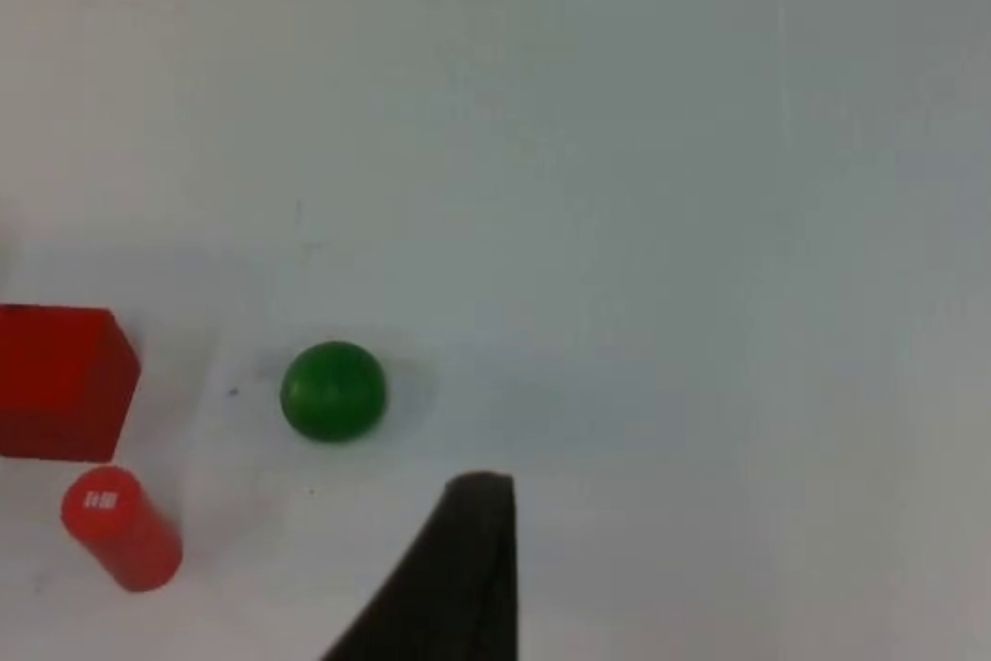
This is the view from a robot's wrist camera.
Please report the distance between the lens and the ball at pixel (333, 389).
I'd say 0.480 meters.

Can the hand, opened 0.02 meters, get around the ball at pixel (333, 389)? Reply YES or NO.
NO

